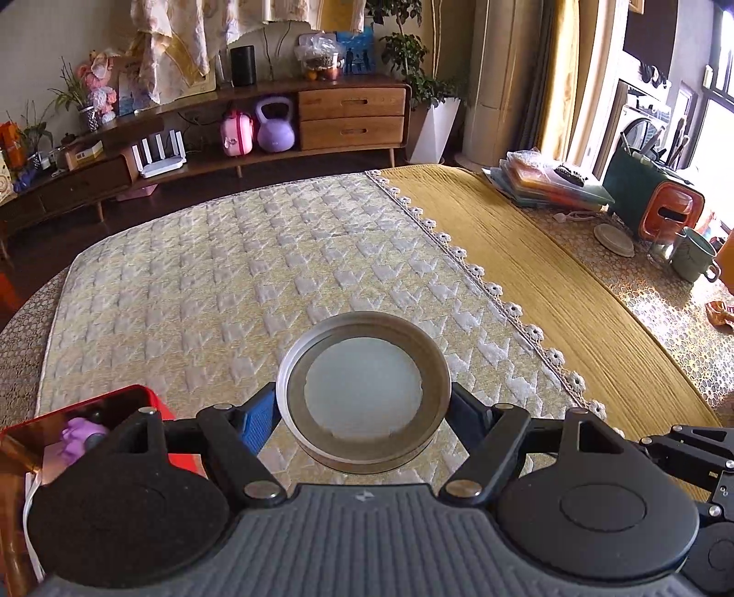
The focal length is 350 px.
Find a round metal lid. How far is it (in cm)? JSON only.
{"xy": [365, 454], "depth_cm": 12.3}
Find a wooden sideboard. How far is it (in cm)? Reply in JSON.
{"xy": [363, 113], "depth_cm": 139.1}
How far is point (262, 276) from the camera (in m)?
0.369
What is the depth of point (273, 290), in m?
0.356
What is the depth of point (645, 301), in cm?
36.7
